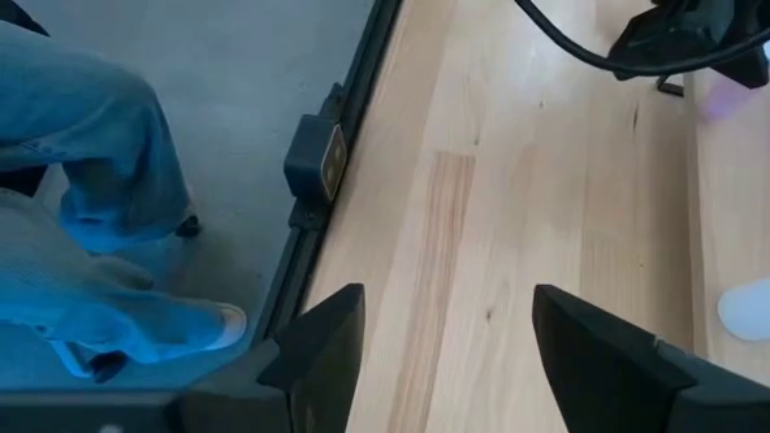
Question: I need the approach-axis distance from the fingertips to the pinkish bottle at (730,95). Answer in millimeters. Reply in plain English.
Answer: Approximately 230 mm.

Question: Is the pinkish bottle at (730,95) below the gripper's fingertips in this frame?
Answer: No.

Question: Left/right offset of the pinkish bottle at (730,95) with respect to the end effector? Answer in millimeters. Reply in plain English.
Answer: My estimate is 223 mm right.

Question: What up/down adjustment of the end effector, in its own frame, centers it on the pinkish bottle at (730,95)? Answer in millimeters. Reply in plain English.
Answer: Jog 43 mm up.

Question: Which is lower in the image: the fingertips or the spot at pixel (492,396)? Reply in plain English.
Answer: The spot at pixel (492,396) is lower in the image.

